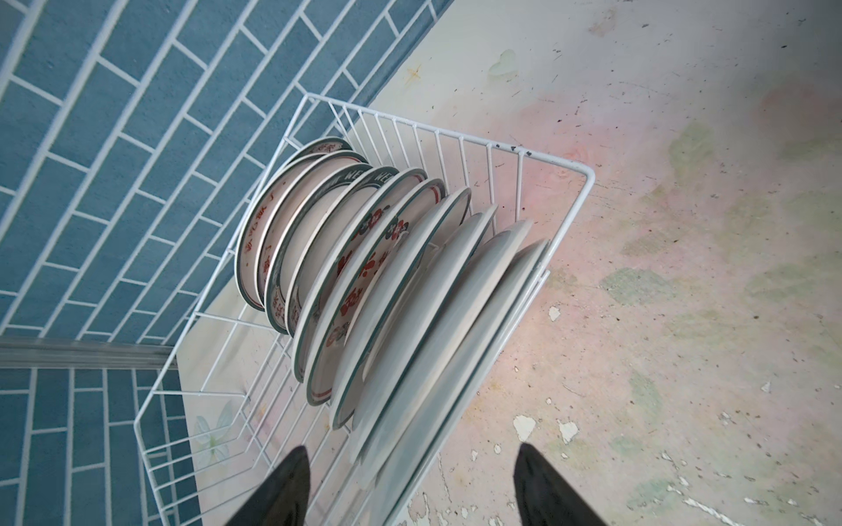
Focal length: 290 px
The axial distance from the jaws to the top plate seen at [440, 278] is 72 millimeters.
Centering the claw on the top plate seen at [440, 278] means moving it 17 millimeters to the right and 25 millimeters up.
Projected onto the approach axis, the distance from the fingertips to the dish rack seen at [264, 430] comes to 235 millimeters.
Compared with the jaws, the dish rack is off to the left.
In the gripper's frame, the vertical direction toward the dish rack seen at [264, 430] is down.
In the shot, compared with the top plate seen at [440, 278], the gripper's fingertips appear lower.
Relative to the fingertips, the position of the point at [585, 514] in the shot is lower.
